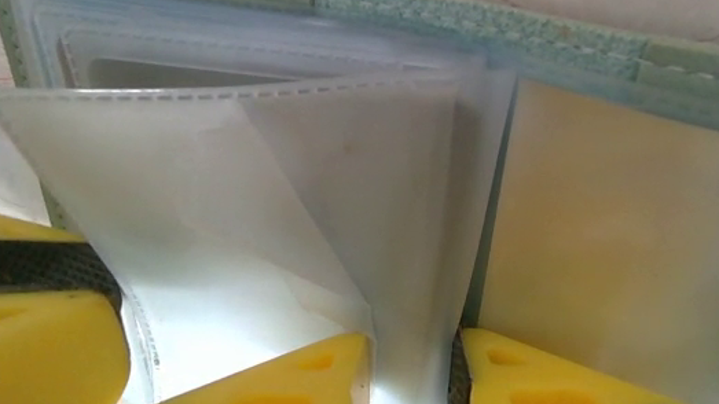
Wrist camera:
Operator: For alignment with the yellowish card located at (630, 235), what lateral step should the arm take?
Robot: About 2.9 cm to the right, I think.
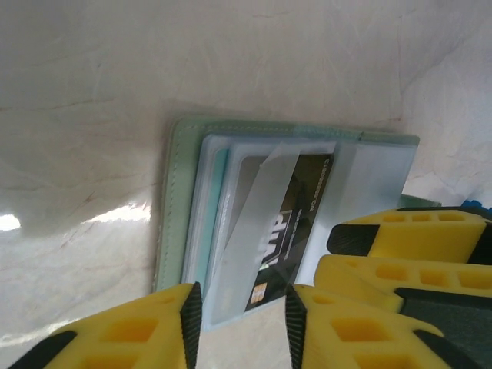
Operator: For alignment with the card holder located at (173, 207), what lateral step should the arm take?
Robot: About 2.7 cm to the left, I think.
